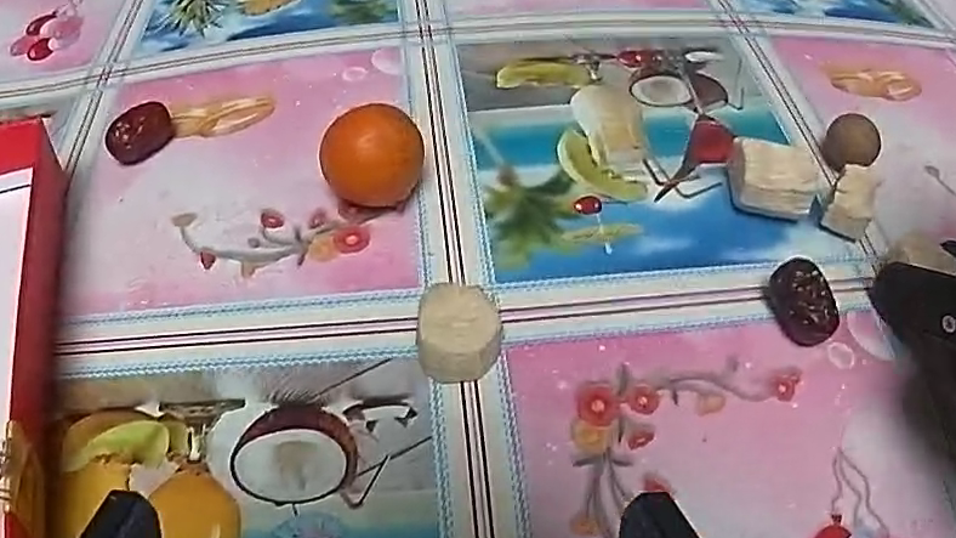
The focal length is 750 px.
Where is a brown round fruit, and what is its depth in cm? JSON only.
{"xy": [853, 140], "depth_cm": 23.2}
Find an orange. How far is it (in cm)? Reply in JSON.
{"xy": [374, 146], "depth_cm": 22.8}
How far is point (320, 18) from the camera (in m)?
0.33
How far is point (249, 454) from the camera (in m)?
0.20
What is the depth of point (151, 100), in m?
0.30
